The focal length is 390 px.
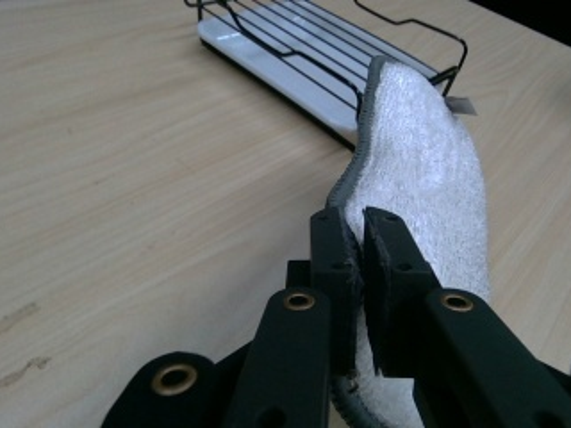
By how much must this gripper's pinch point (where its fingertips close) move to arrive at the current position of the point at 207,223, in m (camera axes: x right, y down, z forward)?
(-0.063, -0.002, 0.112)

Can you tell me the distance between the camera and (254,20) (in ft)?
1.170

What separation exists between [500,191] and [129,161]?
0.256 meters

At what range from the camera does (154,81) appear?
30.9 cm

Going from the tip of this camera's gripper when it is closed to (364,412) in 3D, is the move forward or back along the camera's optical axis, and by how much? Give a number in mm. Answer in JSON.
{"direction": "back", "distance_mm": 23}

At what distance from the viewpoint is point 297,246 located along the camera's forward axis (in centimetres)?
21.9

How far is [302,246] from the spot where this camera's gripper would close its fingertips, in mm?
109

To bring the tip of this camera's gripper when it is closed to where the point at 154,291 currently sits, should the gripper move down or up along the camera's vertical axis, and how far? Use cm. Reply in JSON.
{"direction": "down", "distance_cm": 3.0}

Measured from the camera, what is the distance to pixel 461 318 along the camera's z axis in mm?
64

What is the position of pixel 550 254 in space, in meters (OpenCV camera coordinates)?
(0.173, 0.026, 0.238)

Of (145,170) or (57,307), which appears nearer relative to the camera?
(57,307)

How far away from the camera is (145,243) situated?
21.1 centimetres

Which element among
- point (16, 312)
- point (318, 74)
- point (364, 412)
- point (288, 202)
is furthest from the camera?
point (318, 74)

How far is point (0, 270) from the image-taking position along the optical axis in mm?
193

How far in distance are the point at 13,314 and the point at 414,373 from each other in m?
0.178

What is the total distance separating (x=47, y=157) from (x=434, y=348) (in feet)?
0.826

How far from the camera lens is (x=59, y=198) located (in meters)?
0.224

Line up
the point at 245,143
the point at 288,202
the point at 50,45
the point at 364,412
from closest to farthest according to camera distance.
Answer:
the point at 364,412, the point at 288,202, the point at 245,143, the point at 50,45

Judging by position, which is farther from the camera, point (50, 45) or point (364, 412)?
point (50, 45)

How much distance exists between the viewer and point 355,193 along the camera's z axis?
0.128 meters

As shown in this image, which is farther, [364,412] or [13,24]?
[13,24]

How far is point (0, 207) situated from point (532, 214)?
1.076 ft

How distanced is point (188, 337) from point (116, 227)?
76mm

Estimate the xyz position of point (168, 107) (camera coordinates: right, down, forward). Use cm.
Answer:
(-8.4, -7.7, 28.9)

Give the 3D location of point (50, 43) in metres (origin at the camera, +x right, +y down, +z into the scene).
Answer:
(-0.187, -0.137, 0.327)

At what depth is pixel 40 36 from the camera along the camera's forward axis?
333 mm

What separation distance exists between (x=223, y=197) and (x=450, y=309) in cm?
18.6
